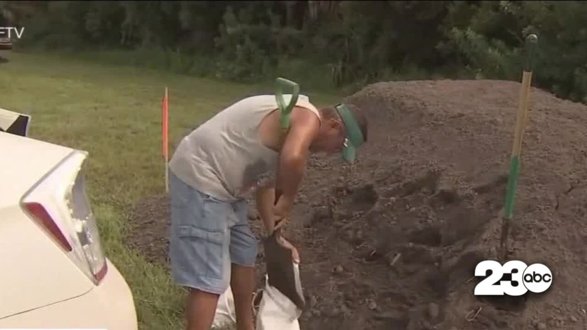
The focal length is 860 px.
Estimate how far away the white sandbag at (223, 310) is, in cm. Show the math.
Edges: (228, 286), (227, 329)
Real span ≈ 22.6 cm
Apparent span = √((228 − 227)² + (329 − 286)²) = 43 px
Depth = focal length × real span ÷ apparent span = 860 × 22.6 ÷ 43 = 452.0 cm
